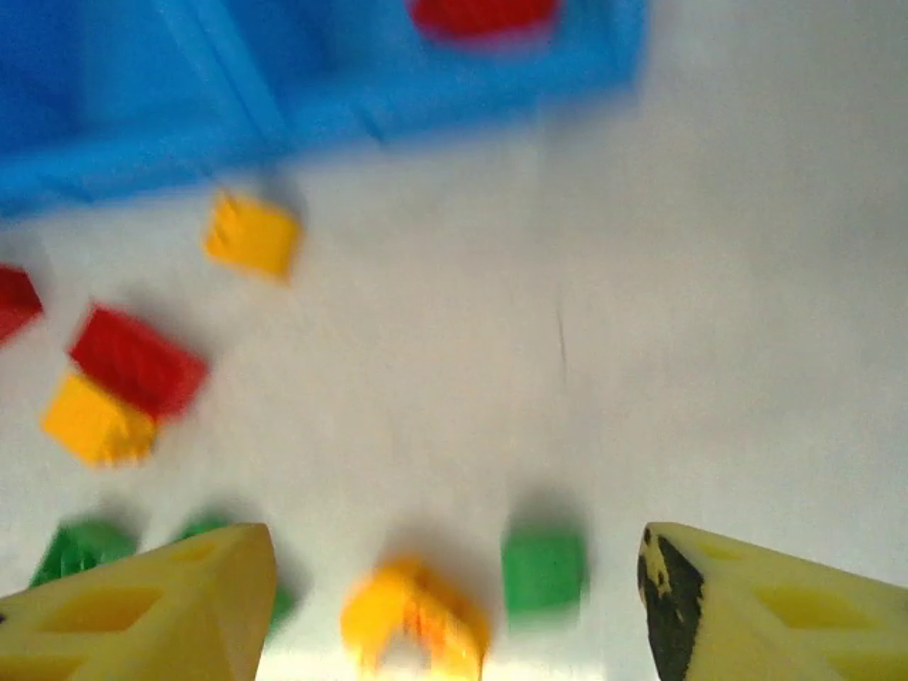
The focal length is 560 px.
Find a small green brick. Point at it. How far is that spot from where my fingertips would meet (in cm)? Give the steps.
Where the fingertips would meet: pixel (456, 552), depth ≈ 9.3 cm
Small green brick: pixel (544, 572), depth ≈ 22.0 cm
Ahead = object depth - fingertip depth = 22.0 - 9.3 = 12.7 cm
Right of the fingertips ≈ 3.7 cm
Down from the fingertips ≈ 5.6 cm
Total distance = sqrt(ahead^2 + right^2 + down^2) = sqrt(12.7^2 + 3.7^2 + 5.6^2) = 14.4 cm
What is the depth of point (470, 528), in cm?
25.0
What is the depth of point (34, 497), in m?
0.300
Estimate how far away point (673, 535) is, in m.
0.082
